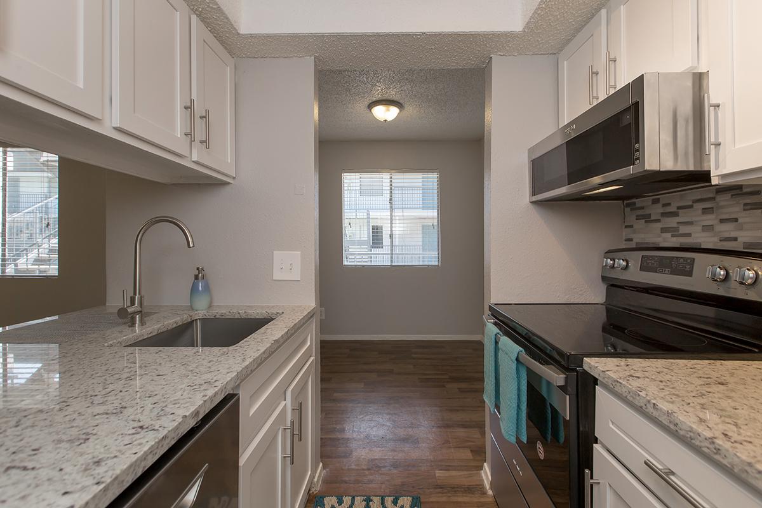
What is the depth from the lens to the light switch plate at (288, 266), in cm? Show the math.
Edges: (286, 251), (286, 280)
Actual size across the view: about 14.7 cm
Size in the image = 280 - 251 = 29 px
Focal length: about 380 px
Distance from the camera = focal length * actual size / size in the image = 380 * 14.7 / 29 = 192.6 cm
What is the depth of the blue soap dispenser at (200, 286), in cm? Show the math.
Edges: (200, 266), (200, 311)
Actual size across the view: about 20.4 cm
Size in the image = 311 - 266 = 45 px
Distance from the camera = focal length * actual size / size in the image = 380 * 20.4 / 45 = 172.3 cm
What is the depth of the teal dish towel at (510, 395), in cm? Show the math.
Edges: (510, 339), (513, 443)
Actual size across the view: about 36.3 cm
Size in the image = sqrt((513 - 510)^2 + (443 - 339)^2) = 104 px
Distance from the camera = focal length * actual size / size in the image = 380 * 36.3 / 104 = 132.6 cm
